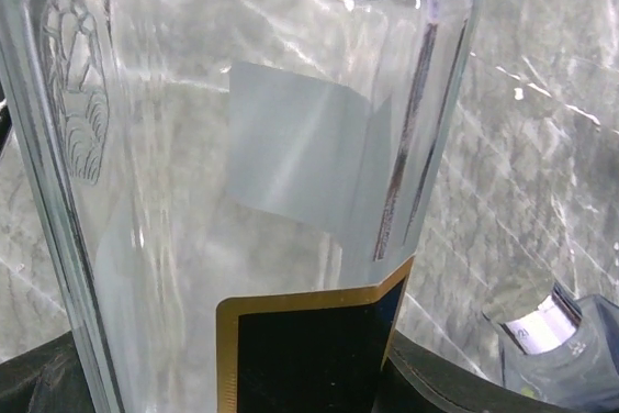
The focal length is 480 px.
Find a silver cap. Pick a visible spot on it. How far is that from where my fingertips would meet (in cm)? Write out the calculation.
Where the fingertips would meet: pixel (239, 315), depth ≈ 14.9 cm
Silver cap: pixel (531, 308), depth ≈ 19.8 cm
Ahead = object depth - fingertip depth = 19.8 - 14.9 = 4.9 cm
Right of the fingertips ≈ 12.1 cm
Down from the fingertips ≈ 0.3 cm
Distance = √(ahead² + right² + down²) = √(4.9² + 12.1² + 0.3²) = 13.1 cm
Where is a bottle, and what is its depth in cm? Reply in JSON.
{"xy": [586, 361], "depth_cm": 19.7}
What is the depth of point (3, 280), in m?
0.228
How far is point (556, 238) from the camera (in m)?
0.299
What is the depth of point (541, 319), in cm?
19.8
